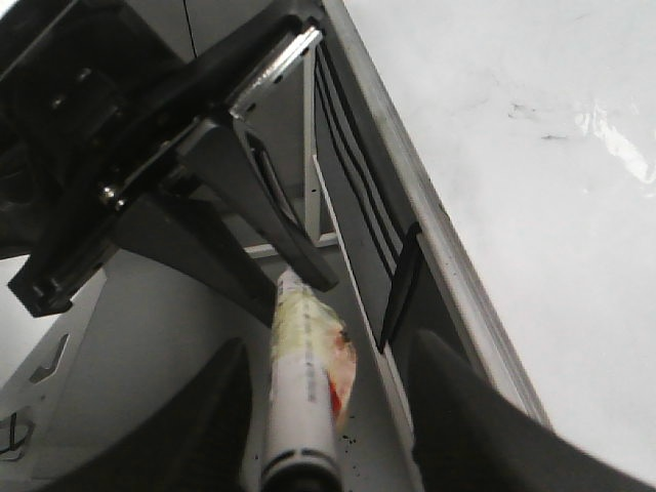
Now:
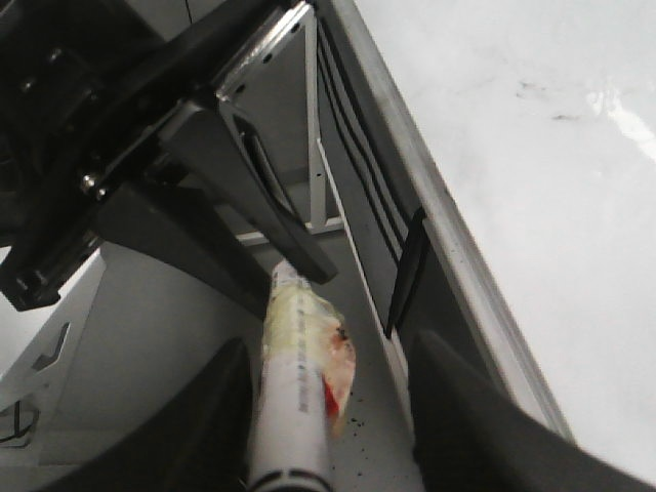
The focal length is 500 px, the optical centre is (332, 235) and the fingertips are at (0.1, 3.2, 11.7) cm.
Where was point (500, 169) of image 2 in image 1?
[492, 186]
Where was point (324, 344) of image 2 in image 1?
[328, 345]
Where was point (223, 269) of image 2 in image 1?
[232, 277]
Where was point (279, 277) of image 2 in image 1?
[285, 284]
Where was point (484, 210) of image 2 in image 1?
[476, 225]
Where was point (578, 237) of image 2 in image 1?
[566, 251]
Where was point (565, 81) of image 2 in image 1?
[554, 103]
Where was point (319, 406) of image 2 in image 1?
[326, 398]
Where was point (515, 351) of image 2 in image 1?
[505, 360]
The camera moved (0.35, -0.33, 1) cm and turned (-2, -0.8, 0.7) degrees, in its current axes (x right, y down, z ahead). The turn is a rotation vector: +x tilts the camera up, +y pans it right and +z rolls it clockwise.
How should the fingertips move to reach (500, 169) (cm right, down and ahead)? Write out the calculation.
Same point in image 1: (492, 186)
Lens distortion: small
Without the rotation = (492, 186) rotated by (2, 0.8, -0.7) degrees = (500, 166)
Parallax in y = 166 - 169 = -3 px, too small to triangulate
Estimated depth: about 29.0 cm
Right of the camera = (x - centre x) * depth / focal length = (500 - 332) * 29.0 / 500 = 9.7 cm
Down from the camera = (y - centre y) * depth / focal length = (169 - 235) * 29.0 / 500 = -3.8 cm
From the fingertips = (right, down, depth) - fingertips = (9.7, -3.8, 29.0) - (0.1, 3.2, 11.7) = (9.6, -7.0, 17.3) cm
Between the fingers? no
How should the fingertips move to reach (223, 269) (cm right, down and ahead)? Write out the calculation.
Same point in image 1: (232, 277)
Lens distortion: small
Without the rotation = (232, 277) rotated by (2, 0.8, -0.7) degrees = (240, 261)
Parallax in x = 240 - 223 = 17 px
Pixels from centre = 240 - 332 = -92 px
Depth = (focal length * move right - pixels from centre * move ahead) / parallax = (500 * 0.35 - (-92) * 1) / 17 = (175 - (-92)) / 17 = 267 / 17 = 15.7 cm
Right of the camera = (x - centre x) * depth / focal length = (223 - 332) * 15.7 / 500 = -3.4 cm
Down from the camera = (y - centre y) * depth / focal length = (269 - 235) * 15.7 / 500 = 1.1 cm
From the fingertips = (right, down, depth) - fingertips = (-3.4, 1.1, 15.7) - (0.1, 3.2, 11.7) = (-3.5, -2.1, 4.0) cm
Between the fingers? no
